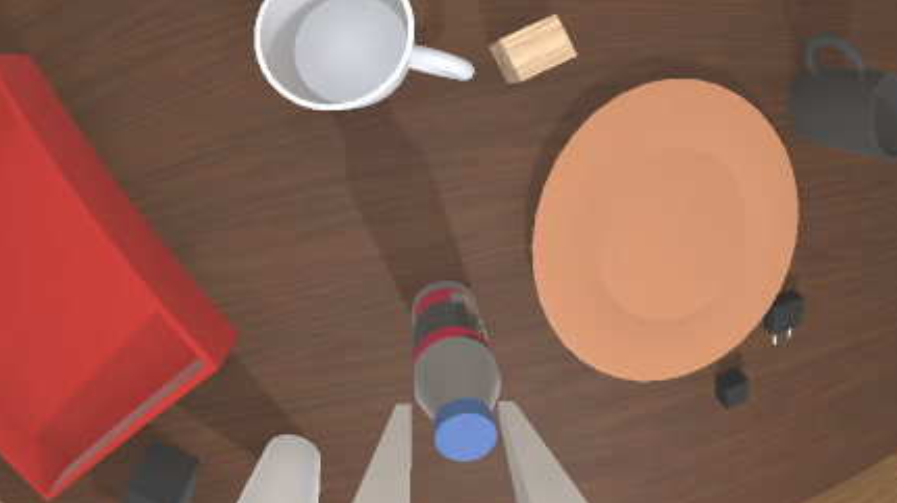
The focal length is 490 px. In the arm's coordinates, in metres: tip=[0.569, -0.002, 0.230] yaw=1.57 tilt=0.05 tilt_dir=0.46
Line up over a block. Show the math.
Block: at (533, 50)
Going straight down, the gripper lands at: (429, 236)
Gap right in the picture ≈ 0.061 m
Gap up in the picture ≈ 0.127 m
Picture right, in the arm's axes = (cos(yaw), sin(yaw)) = (cos(1.57), sin(1.57)) = (0.001, 1.000)
Picture up, in the arm's axes = (-sin(yaw), cos(yaw)) = (-1.000, 0.001)
Move = gap right × picture right + gap up × picture up = 0.061 × (0.001, 1.000) + 0.127 × (-1.000, 0.001) = (-0.127, 0.061) m
New position = tip + move = (0.569, -0.002) + (-0.127, 0.061) = (0.442, 0.059) m
Distance to move = √((-0.127)² + 0.061²) = 0.141 m
Lined up to begin with (within 0.02 m)? 0.141 ≥ 0.02, so no
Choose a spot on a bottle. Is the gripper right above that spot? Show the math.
Bottle: at (454, 371)
Going straight down, the gripper lands at: (429, 236)
Gap right in the picture ≈ 0.008 m
Gap up in the picture ≈ -0.039 m
Picture right, in the arm's axes = (cos(yaw), sin(yaw)) = (cos(1.57), sin(1.57)) = (0.001, 1.000)
Picture up, in the arm's axes = (-sin(yaw), cos(yaw)) = (-1.000, 0.001)
Move = gap right × picture right + gap up × picture up = 0.008 × (0.001, 1.000) + (-0.039) × (-1.000, 0.001) = (0.039, 0.008) m
New position = tip + move = (0.569, -0.002) + (0.039, 0.008) = (0.608, 0.006) m
Distance to move = √(0.039² + 0.008²) = 0.040 m
Lined up (within 0.02 m)? 0.040 ≥ 0.02, so no
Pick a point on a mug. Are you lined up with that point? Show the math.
Mug: at (342, 36)
Going straight down, the gripper lands at: (429, 236)
Gap right in the picture ≈ -0.055 m
Gap up in the picture ≈ 0.140 m
Picture right, in the arm's axes = (cos(yaw), sin(yaw)) = (cos(1.57), sin(1.57)) = (0.001, 1.000)
Picture up, in the arm's axes = (-sin(yaw), cos(yaw)) = (-1.000, 0.001)
Move = gap right × picture right + gap up × picture up = -0.055 × (0.001, 1.000) + 0.140 × (-1.000, 0.001) = (-0.140, -0.055) m
New position = tip + move = (0.569, -0.002) + (-0.140, -0.055) = (0.429, -0.057) m
Distance to move = √((-0.140)² + (-0.055)²) = 0.150 m
Lined up (within 0.02 m)? 0.150 ≥ 0.02, so no
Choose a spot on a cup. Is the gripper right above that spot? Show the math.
Cup: at (284, 499)
Going straight down, the gripper lands at: (429, 236)
Gap right in the picture ≈ -0.110 m
Gap up in the picture ≈ -0.168 m
Picture right, in the arm's axes = (cos(yaw), sin(yaw)) = (cos(1.57), sin(1.57)) = (0.001, 1.000)
Picture up, in the arm's axes = (-sin(yaw), cos(yaw)) = (-1.000, 0.001)
Move = gap right × picture right + gap up × picture up = -0.110 × (0.001, 1.000) + (-0.168) × (-1.000, 0.001) = (0.168, -0.110) m
New position = tip + move = (0.569, -0.002) + (0.168, -0.110) = (0.737, -0.112) m
Distance to move = √(0.168² + (-0.110)²) = 0.201 m
Lined up (within 0.02 m)? 0.201 ≥ 0.02, so no
